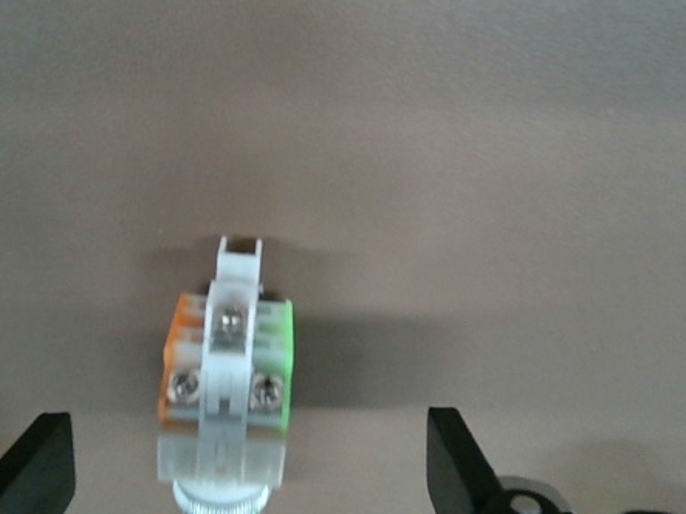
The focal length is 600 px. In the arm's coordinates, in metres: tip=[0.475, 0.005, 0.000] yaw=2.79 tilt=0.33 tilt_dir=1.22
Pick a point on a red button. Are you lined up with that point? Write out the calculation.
Red button: at (228, 407)
Going straight down, the gripper lands at: (253, 423)
Error right in the image ≈ -0.003 m
Error up in the image ≈ 0.026 m
Image right, in the arm's axes = (cos(yaw), sin(yaw)) = (cos(2.79), sin(2.79)) = (-0.939, 0.344)
Image up, in the arm's axes = (-sin(yaw), cos(yaw)) = (-0.344, -0.939)
Move = error right × image right + error up × image up = -0.003 × (-0.939, 0.344) + 0.026 × (-0.344, -0.939) = (-0.006, -0.025) m
New position = tip + move = (0.475, 0.005) + (-0.006, -0.025) = (0.469, -0.020) m
Length of the move = √((-0.006)² + (-0.025)²) = 0.026 m
Lined up (within 0.02 m)? 0.026 ≥ 0.02, so no
